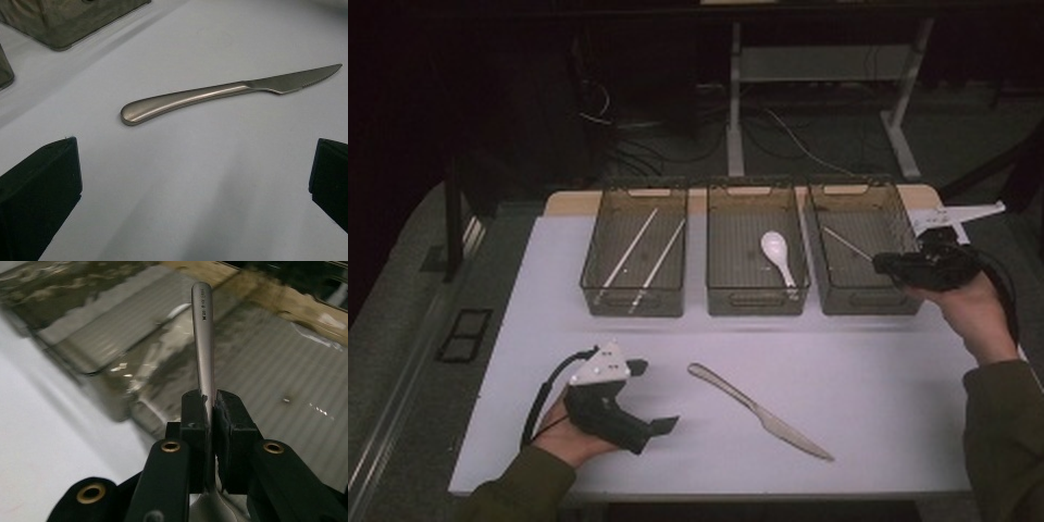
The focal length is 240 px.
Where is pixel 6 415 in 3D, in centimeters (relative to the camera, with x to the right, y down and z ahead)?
(-17.1, 2.5, 24.7)

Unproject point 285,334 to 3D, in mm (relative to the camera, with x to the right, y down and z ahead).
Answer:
(136, -70, 282)

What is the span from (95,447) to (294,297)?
28.4 centimetres

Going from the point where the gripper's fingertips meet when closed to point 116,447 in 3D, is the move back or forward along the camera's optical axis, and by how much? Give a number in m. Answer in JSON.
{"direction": "forward", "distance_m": 0.106}

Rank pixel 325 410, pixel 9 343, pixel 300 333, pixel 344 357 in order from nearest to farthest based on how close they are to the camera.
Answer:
pixel 325 410 < pixel 344 357 < pixel 300 333 < pixel 9 343

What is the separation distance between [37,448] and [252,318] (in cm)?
26.2

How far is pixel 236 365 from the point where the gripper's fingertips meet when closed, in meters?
0.162

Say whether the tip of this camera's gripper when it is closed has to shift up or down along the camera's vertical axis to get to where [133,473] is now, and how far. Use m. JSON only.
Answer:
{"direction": "down", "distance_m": 0.064}

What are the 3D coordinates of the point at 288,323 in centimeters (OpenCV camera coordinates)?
(14.5, -8.6, 29.2)

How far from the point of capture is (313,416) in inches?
8.58

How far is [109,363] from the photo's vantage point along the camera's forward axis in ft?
0.568

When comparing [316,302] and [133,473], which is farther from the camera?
[316,302]

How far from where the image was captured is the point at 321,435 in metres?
0.208

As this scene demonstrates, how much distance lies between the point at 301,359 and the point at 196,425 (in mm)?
231

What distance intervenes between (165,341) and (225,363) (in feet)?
0.278

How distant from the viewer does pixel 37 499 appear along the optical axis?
0.198 m

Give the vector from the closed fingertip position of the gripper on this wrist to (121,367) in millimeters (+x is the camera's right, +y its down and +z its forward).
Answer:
(-54, -25, 71)

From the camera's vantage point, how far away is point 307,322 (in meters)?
0.286

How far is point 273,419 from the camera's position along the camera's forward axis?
0.220m

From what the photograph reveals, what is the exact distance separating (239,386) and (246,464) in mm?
177

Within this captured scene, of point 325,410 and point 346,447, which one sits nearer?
point 346,447

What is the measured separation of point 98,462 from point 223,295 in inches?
7.76

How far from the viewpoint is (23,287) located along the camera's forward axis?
1.220 ft

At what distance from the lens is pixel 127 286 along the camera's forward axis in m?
0.353

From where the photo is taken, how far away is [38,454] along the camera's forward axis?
220mm

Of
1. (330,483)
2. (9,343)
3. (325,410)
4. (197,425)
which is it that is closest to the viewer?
(197,425)

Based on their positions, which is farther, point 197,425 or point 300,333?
point 300,333
